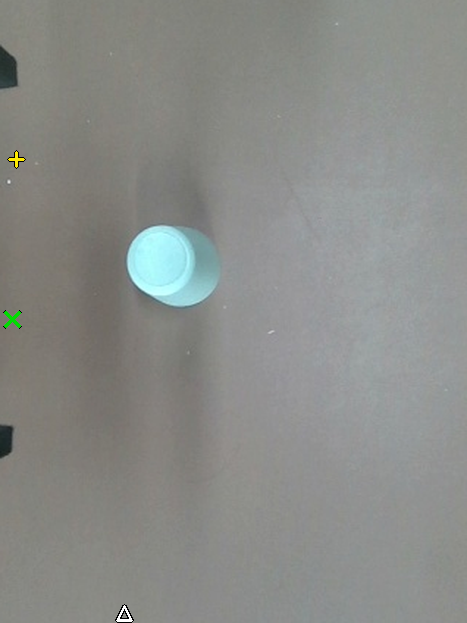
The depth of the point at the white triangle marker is 0.54 metres.
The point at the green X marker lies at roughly 0.55 metres from the camera.
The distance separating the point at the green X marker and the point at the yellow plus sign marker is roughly 0.16 metres.
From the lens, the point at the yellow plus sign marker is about 0.55 metres away.
